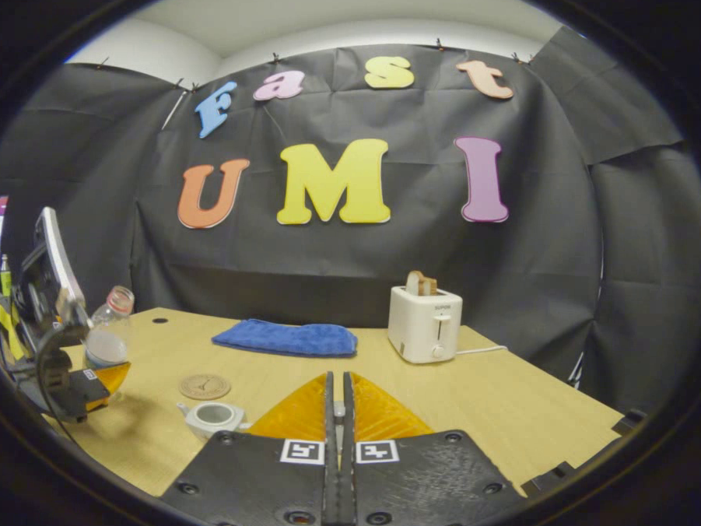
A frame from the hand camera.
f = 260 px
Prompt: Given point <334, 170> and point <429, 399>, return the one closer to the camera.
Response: Point <429, 399>

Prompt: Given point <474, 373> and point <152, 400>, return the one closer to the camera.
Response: Point <152, 400>

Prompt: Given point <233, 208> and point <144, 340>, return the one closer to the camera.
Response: Point <144, 340>

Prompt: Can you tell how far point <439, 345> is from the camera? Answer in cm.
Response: 47.2 centimetres

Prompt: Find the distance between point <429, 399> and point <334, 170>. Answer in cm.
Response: 70.9 centimetres

